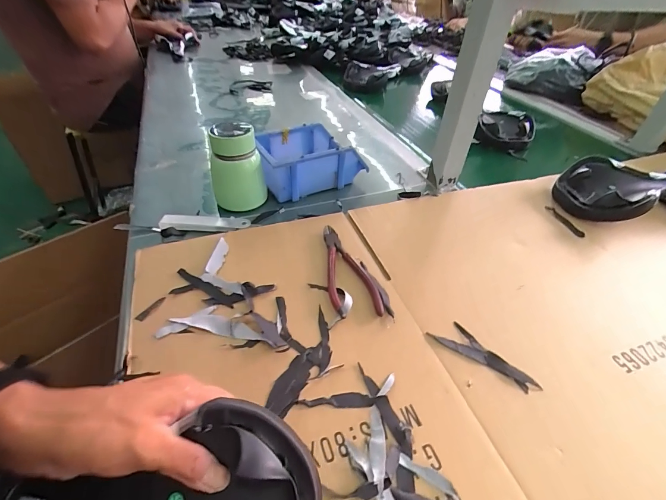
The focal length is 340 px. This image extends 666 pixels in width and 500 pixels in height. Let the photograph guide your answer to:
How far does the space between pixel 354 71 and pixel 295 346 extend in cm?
95.1

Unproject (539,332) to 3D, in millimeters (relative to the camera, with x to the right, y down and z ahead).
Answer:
(230, 92, 374)

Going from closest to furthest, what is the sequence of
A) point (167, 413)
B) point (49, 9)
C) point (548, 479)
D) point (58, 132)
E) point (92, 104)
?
point (167, 413)
point (548, 479)
point (49, 9)
point (92, 104)
point (58, 132)

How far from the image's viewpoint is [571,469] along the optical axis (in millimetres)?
276

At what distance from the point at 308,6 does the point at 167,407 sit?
1920 mm

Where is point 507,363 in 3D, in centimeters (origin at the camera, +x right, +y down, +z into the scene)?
(17.7, 11.6, 34.1)

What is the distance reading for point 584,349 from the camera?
363mm

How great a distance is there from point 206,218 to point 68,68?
1.091m

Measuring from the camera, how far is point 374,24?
1351mm

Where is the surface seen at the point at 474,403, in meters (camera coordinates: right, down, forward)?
(0.133, 0.144, 0.316)

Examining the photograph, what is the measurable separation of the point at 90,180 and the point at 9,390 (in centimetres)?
165.5

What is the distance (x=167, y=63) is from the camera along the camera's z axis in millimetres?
1176

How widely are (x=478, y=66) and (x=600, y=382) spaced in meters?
0.415

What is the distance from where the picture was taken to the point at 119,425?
0.648ft

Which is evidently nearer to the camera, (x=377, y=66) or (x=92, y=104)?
(x=377, y=66)

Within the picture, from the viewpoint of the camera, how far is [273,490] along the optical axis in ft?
0.751

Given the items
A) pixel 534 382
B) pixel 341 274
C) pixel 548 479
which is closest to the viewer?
pixel 548 479

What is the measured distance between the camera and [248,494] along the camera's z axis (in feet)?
0.751

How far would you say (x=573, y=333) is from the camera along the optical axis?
0.379m

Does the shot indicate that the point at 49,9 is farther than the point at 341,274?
Yes

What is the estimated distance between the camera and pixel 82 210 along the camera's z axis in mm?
1699

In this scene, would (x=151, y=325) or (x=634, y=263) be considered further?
(x=634, y=263)

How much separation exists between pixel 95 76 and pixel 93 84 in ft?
0.123
